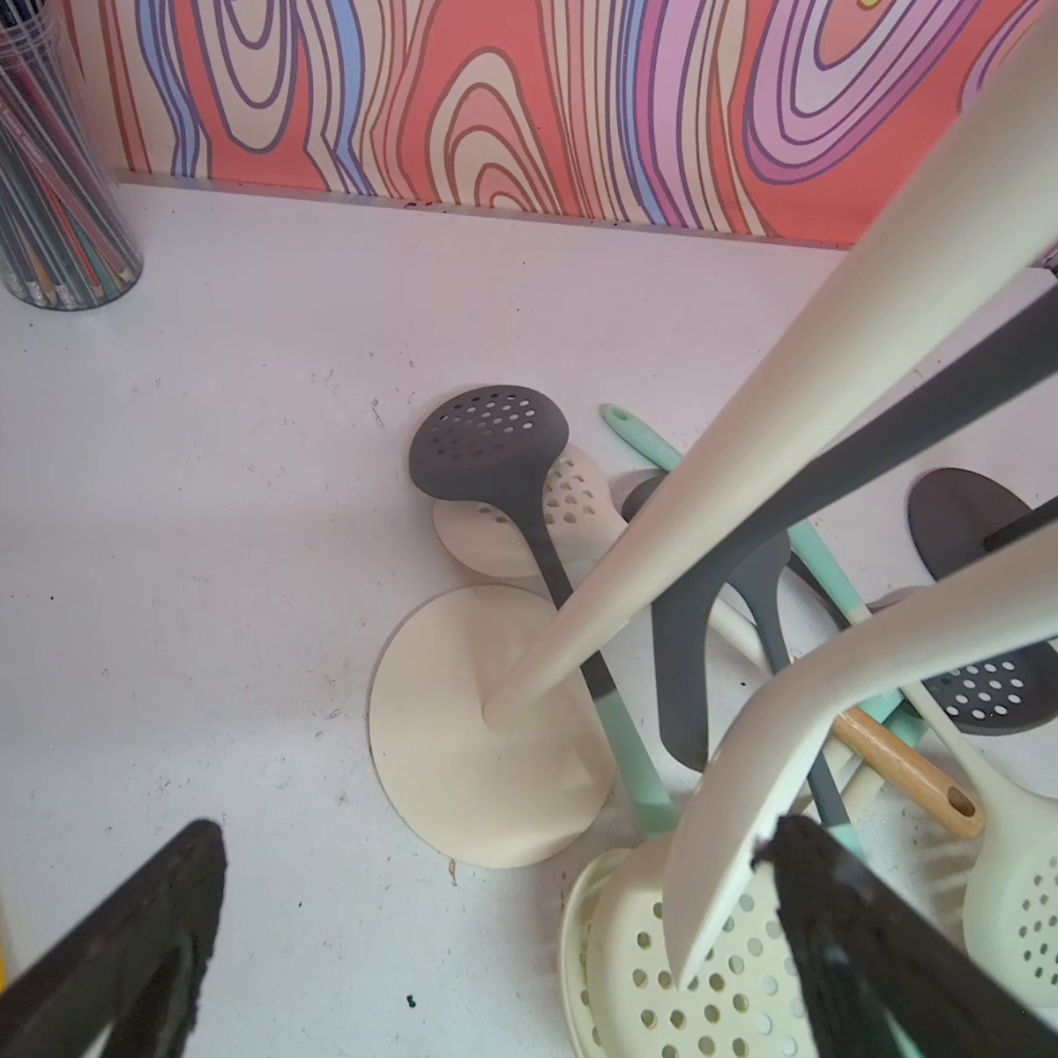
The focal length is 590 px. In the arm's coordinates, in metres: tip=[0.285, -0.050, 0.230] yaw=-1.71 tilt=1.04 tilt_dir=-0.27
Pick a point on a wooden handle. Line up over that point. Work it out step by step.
Wooden handle: pixel (907, 769)
Where the gripper would land: (393, 895)
Gap right in the picture ≈ 0.263 m
Gap up in the picture ≈ 0.054 m
Picture right, in the arm's axes = (cos(yaw), sin(yaw)) = (cos(-1.71), sin(-1.71)) = (-0.139, -0.990)
Picture up, in the arm's axes = (-sin(yaw), cos(yaw)) = (0.990, -0.139)
Move = gap right × picture right + gap up × picture up = 0.263 × (-0.139, -0.990) + 0.054 × (0.990, -0.139) = (0.017, -0.268) m
Target = tip + move = (0.285, -0.050) + (0.017, -0.268) = (0.302, -0.318) m
Length of the move = √(0.017² + (-0.268)²) = 0.269 m
Lined up to begin with (within 0.02 m)? 0.269 ≥ 0.02, so no
